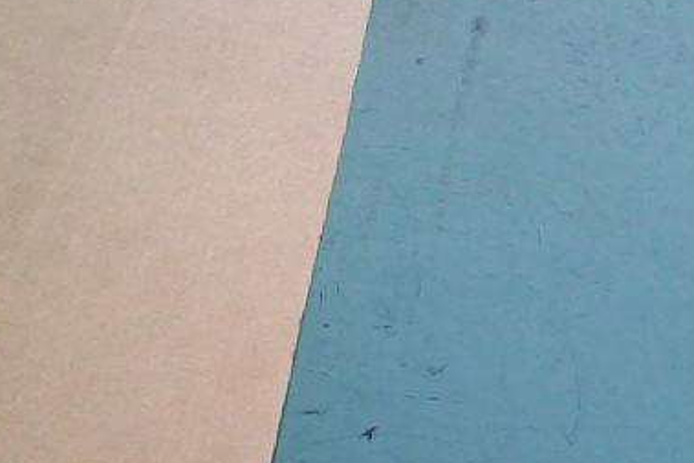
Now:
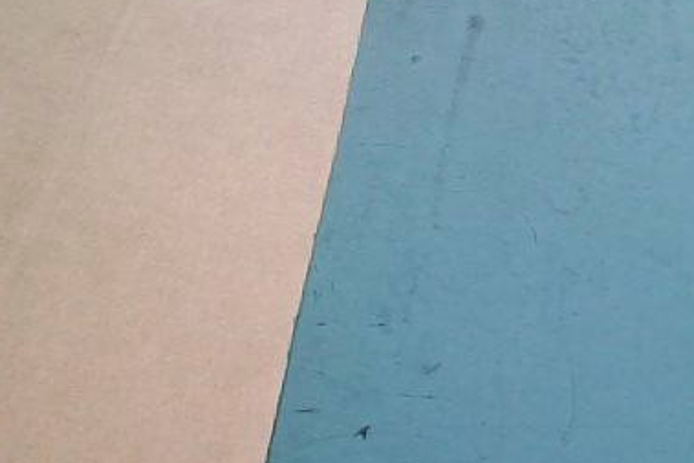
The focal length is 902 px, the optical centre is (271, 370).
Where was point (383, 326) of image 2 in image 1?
[388, 328]
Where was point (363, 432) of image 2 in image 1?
[368, 434]
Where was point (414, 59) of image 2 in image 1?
[418, 61]
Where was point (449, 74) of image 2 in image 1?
[453, 76]
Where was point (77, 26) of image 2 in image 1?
[82, 28]
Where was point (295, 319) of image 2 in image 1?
[300, 321]
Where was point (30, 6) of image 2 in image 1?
[35, 8]
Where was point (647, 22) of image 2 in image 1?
[651, 24]
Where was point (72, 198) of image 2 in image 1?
[77, 200]
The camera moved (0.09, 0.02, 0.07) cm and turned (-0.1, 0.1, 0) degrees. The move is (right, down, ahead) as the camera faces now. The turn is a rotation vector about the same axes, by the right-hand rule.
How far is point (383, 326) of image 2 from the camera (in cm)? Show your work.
Match in image 1: (388, 328)
Lens distortion: small
With the camera's turn undone = (388, 328) rotated by (0.1, -0.1, 0) degrees = (386, 326)
Shift in x = 386 − 383 = 3 px, too small to triangulate
Depth ≈ 30.2 cm
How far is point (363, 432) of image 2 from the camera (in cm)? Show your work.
Match in image 1: (368, 434)
Lens distortion: small
With the camera's turn undone = (368, 434) rotated by (0.1, -0.1, 0) degrees = (366, 432)
Shift in x = 366 − 363 = 3 px, too small to triangulate
Depth ≈ 27.9 cm
